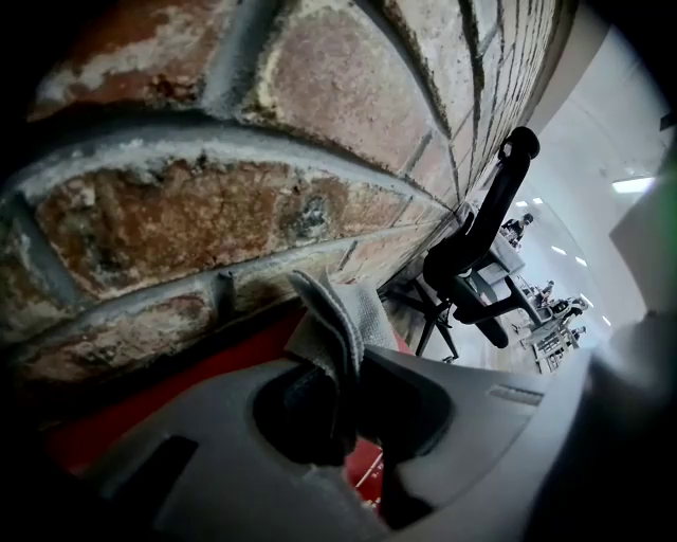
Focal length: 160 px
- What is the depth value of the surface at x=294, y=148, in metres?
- It's 0.048 metres away.
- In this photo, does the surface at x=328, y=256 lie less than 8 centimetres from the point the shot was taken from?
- no
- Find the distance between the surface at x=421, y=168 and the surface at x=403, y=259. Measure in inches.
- They're about 23.9 inches apart.
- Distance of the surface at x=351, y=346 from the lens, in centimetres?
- Roughly 8.3 centimetres.
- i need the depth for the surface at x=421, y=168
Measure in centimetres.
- 12.7 centimetres or so.
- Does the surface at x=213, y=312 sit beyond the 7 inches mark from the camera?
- no
